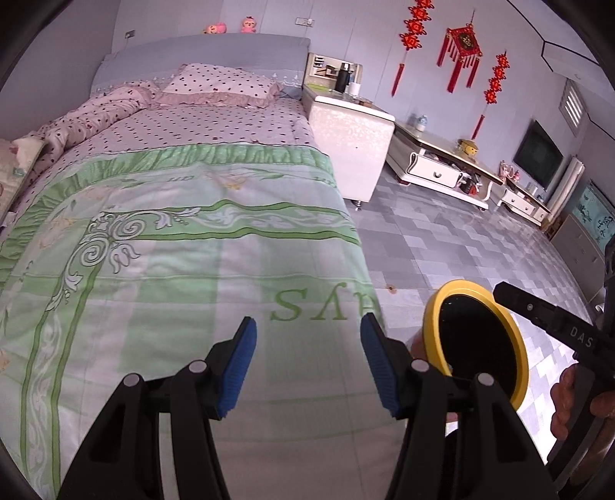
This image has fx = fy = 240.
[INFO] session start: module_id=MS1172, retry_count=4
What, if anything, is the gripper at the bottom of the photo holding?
The gripper is not holding anything.
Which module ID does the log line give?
The log line gives the module ID MS1172.
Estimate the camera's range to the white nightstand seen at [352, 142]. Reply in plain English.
Approximately 1.11 metres.
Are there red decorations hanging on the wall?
Yes, red decorations hang on the wall.
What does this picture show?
It shows a bedroom with a large bed under a green and white cover, white cabinets along the wall, red hanging decorations, a wall-mounted screen and a yellow-rimmed bin on a grey patterned floor.
